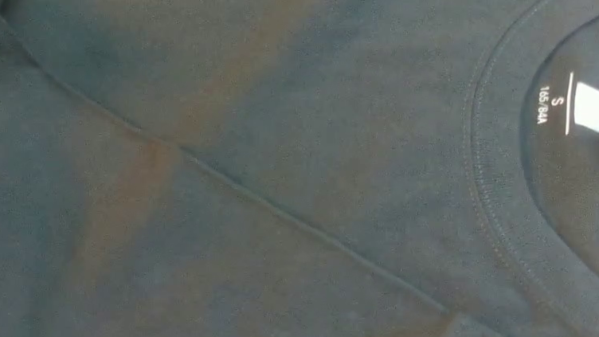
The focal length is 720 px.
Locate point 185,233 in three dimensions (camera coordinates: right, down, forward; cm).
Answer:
(-4.6, 2.6, 28.7)

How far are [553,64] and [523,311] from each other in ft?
0.314

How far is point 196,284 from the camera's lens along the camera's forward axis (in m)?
0.279

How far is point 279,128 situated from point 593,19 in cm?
12.8

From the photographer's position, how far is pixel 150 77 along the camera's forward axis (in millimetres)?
319

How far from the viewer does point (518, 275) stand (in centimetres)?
26.0

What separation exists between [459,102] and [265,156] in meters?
0.077

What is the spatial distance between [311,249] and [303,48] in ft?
0.275

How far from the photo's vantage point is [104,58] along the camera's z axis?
324 millimetres

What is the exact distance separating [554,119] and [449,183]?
0.146ft

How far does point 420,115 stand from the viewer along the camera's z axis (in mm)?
285

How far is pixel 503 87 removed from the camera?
28.5 cm

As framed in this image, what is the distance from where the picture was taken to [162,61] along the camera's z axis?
0.321 meters

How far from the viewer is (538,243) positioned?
0.860ft

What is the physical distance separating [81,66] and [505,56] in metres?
0.179

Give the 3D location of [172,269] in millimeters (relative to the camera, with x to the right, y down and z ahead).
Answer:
(-51, 40, 284)

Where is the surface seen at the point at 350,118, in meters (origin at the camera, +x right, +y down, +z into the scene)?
(0.020, -0.020, 0.287)

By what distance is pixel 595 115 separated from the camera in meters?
0.277
